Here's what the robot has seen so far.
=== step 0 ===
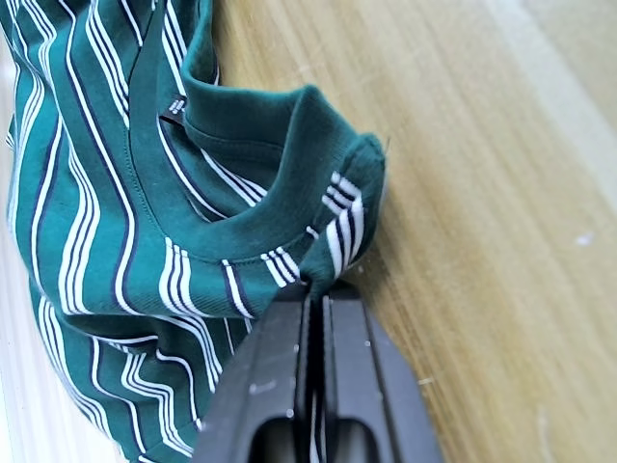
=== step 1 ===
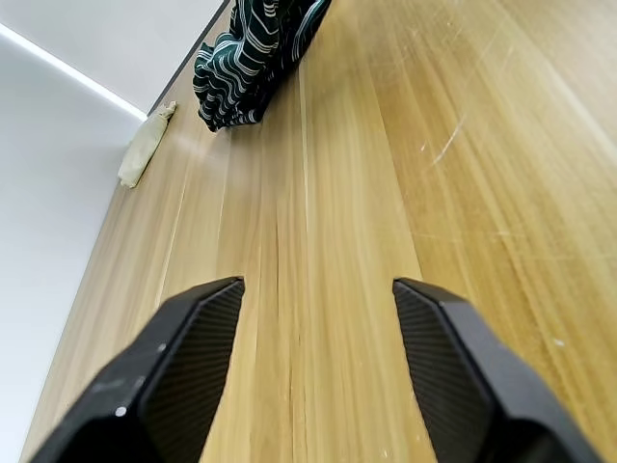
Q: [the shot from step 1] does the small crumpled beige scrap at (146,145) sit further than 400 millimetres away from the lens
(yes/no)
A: Yes
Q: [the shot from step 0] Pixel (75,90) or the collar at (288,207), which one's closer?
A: collar at (288,207)
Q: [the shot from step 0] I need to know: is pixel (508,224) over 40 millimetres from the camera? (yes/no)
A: Yes
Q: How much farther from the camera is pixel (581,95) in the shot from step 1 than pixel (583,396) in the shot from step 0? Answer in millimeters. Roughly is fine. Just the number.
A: 56
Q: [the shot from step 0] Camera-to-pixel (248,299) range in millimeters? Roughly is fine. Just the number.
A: 101
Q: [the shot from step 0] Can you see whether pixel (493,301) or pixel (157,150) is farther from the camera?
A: pixel (157,150)
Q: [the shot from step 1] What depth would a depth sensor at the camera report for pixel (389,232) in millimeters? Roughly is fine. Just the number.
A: 174
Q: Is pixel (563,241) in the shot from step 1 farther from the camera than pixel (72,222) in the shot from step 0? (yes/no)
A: No
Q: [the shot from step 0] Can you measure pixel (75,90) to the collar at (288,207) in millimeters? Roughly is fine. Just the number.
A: 144
